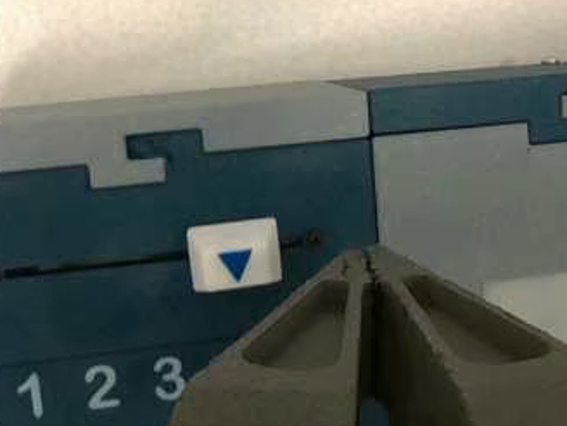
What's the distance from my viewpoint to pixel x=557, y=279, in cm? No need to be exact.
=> 18
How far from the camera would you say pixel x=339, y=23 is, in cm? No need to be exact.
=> 24
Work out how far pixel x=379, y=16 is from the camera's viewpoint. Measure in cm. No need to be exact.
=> 25
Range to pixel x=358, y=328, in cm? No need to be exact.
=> 10
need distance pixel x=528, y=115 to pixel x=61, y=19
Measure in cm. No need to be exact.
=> 15
